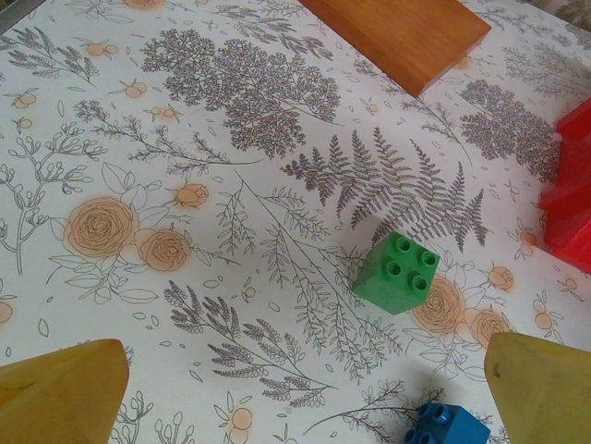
**Starting at the small square green lego at 397,275 in the picture, would you move down or up to reach the blue lego at 444,423?**
Down.

**In this photo, is the gripper on the right or the left side of the blue lego at 444,423?**
Left.

**Quick one: is the small square green lego at 397,275 right or left of the gripper in the frame?**
Right.

**If the gripper travels 20 cm the way it's pointing, do its fingertips stop short of the point level with the small square green lego at 397,275?**
Nope.

